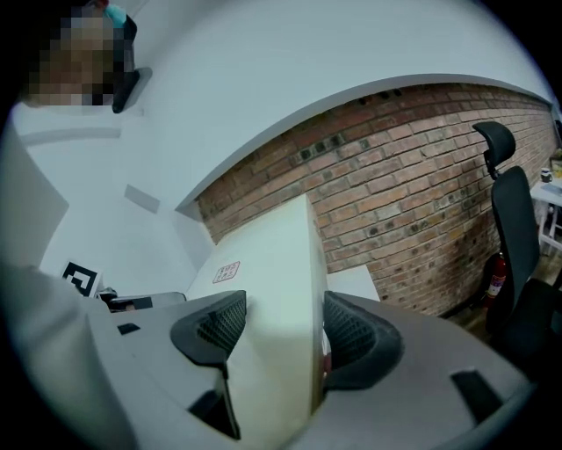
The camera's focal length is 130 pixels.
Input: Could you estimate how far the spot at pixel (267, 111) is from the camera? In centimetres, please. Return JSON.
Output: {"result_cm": 38.2}
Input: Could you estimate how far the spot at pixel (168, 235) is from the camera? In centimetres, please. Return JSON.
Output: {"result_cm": 61.9}
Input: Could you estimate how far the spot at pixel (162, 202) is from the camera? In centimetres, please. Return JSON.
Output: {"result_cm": 62.8}
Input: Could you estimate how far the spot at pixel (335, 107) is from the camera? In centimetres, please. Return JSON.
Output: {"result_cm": 44.0}
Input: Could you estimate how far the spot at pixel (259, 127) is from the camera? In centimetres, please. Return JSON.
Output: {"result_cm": 40.8}
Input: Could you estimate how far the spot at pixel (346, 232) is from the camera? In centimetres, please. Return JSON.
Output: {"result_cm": 57.5}
